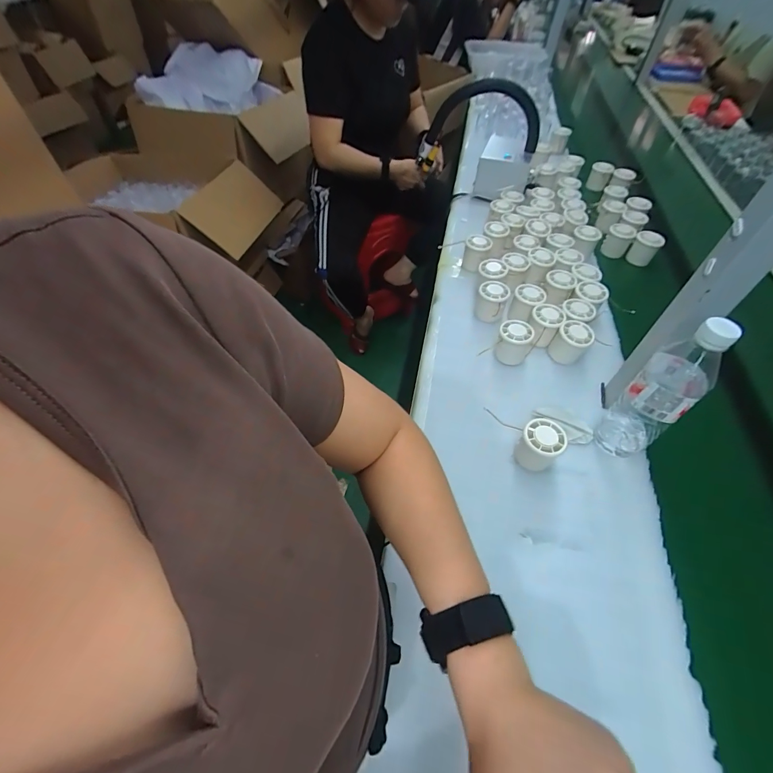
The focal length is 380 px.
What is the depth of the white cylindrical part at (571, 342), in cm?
63.6
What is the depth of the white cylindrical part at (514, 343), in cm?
63.8
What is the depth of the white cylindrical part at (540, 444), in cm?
51.4
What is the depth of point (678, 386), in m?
0.433
